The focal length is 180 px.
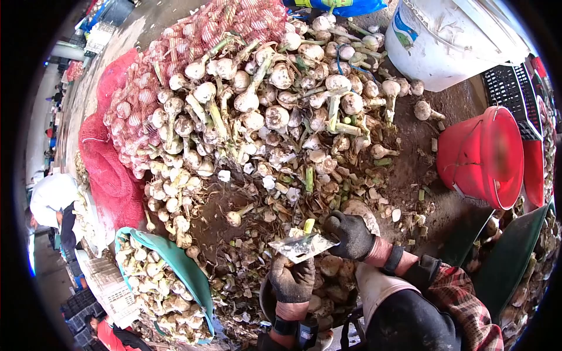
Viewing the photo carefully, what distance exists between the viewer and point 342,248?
0.296 m

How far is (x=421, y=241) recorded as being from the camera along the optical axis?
448mm

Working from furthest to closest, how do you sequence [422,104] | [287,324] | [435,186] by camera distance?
[435,186] > [422,104] > [287,324]

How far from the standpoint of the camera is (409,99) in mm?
422

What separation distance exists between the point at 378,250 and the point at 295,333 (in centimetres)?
22.1

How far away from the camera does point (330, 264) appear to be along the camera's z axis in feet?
1.234

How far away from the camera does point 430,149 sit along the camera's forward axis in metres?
0.424

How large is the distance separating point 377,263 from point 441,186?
362mm

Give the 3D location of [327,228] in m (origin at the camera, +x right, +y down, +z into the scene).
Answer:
(0.061, 0.088, 0.319)

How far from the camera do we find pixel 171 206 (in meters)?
0.462

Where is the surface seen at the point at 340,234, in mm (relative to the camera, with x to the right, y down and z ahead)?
(80, 91, 291)

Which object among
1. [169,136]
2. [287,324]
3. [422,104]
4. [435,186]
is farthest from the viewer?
[435,186]

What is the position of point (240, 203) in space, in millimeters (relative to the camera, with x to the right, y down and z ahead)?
(-154, 65, 510)

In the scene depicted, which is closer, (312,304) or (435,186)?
(312,304)

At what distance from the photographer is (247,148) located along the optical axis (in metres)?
0.421

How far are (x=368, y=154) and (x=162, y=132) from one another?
0.529 metres

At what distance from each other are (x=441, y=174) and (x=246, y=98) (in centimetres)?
57.1

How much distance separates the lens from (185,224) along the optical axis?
51.7 centimetres

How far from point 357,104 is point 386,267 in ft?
1.097

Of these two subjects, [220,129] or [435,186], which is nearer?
[220,129]

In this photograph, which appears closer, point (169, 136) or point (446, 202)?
point (169, 136)

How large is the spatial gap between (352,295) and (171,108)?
0.649m

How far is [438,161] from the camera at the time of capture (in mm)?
408
